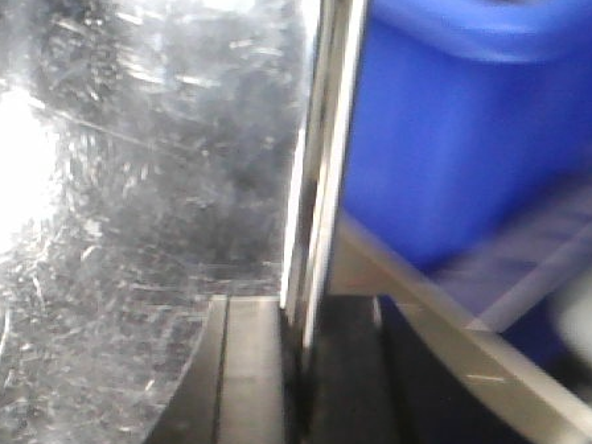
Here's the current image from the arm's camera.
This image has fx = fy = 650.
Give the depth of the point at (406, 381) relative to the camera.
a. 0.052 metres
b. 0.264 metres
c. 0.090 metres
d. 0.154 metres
c
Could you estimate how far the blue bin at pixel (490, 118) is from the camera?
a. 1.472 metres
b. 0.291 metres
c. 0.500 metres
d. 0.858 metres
b
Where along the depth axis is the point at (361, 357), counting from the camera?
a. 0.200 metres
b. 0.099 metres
b
